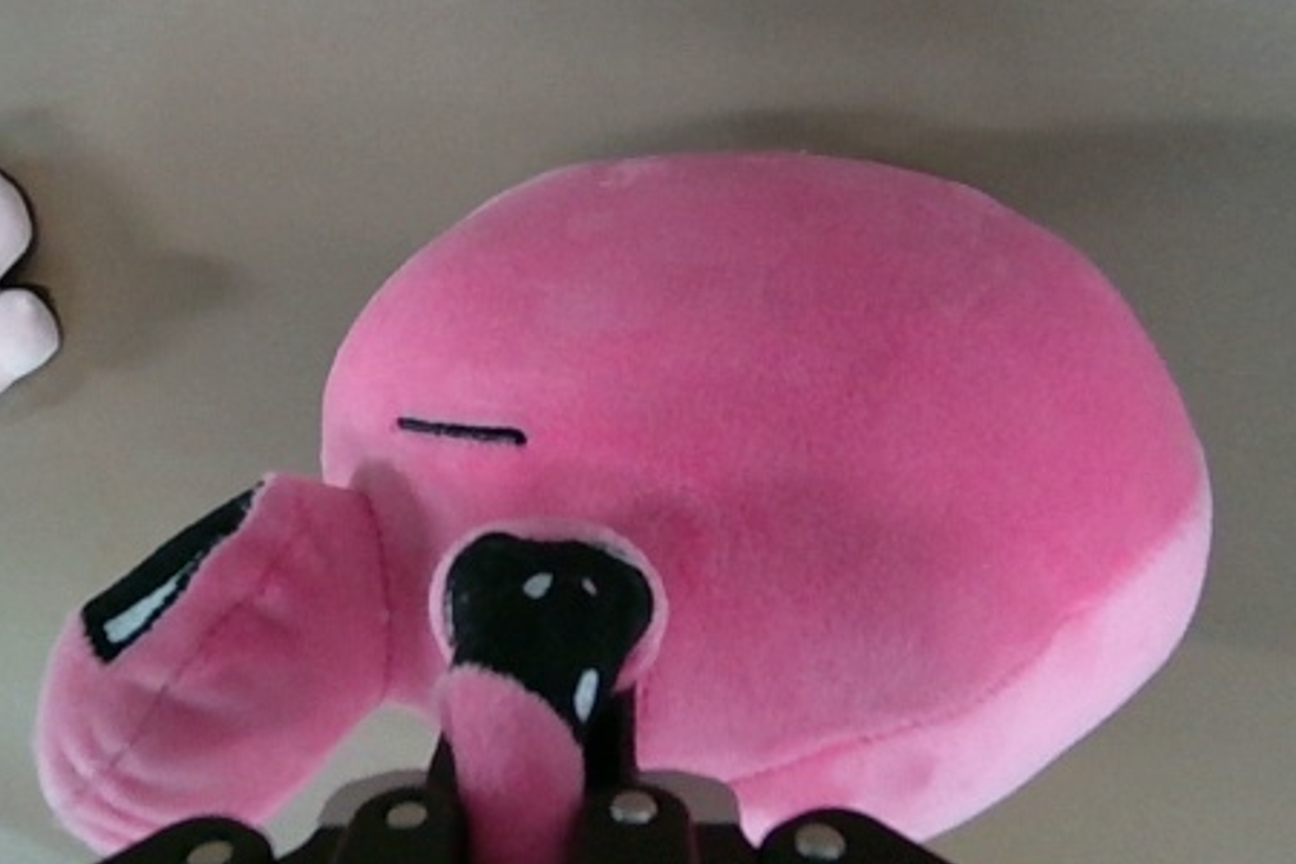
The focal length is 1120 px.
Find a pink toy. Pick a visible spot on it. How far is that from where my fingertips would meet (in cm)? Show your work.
Where the fingertips would meet: pixel (547, 721), depth ≈ 16.4 cm
Pink toy: pixel (807, 427), depth ≈ 18.2 cm
Ahead = object depth - fingertip depth = 18.2 - 16.4 = 1.8 cm
Right of the fingertips ≈ 4.1 cm
Down from the fingertips ≈ -4.1 cm
Straight-line distance = sqrt(ahead^2 + right^2 + down^2) = sqrt(1.8^2 + 4.1^2 + (-4.1)^2) = 6.1 cm
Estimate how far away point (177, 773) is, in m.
0.159
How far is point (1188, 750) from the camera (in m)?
0.357
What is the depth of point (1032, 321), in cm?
20.4
